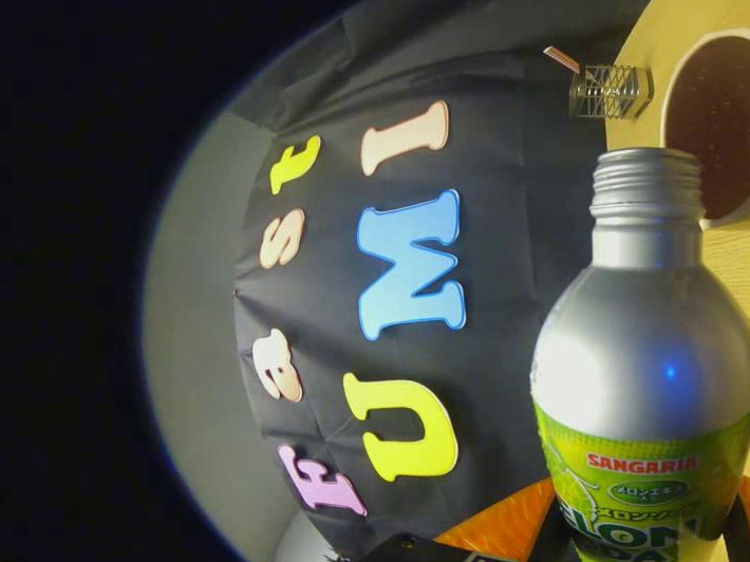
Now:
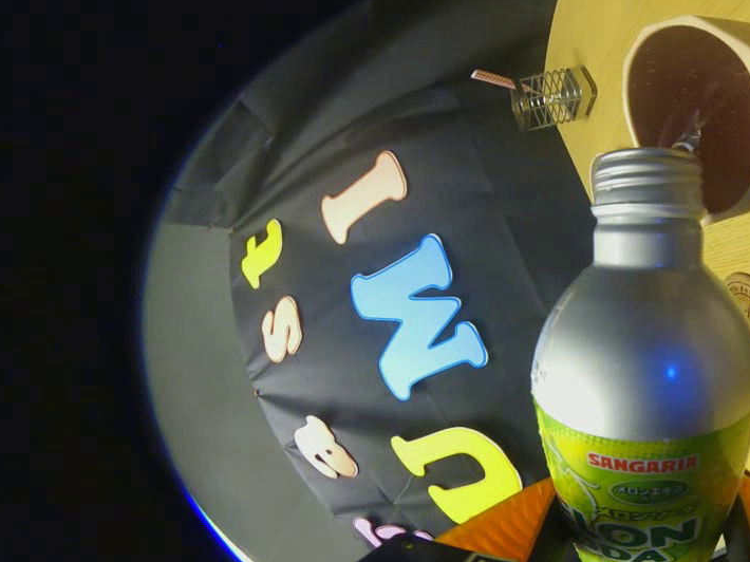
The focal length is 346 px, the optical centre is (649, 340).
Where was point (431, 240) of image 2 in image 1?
[450, 195]
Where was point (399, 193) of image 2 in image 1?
[437, 144]
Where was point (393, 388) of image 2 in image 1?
[364, 325]
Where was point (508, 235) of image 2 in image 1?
[525, 210]
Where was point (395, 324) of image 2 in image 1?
[388, 265]
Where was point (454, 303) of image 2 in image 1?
[451, 261]
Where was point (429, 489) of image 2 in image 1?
[364, 435]
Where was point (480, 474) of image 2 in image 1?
[419, 434]
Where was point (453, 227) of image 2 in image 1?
[475, 189]
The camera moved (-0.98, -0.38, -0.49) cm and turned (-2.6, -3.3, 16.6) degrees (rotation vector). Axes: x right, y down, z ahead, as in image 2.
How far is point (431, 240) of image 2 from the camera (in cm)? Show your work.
In image 1: (450, 195)
Lens distortion: too large to triangulate
Estimated depth ≈ 63.5 cm
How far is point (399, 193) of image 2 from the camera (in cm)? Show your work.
In image 1: (437, 144)
Lens distortion: too large to triangulate
Estimated depth ≈ 59.1 cm
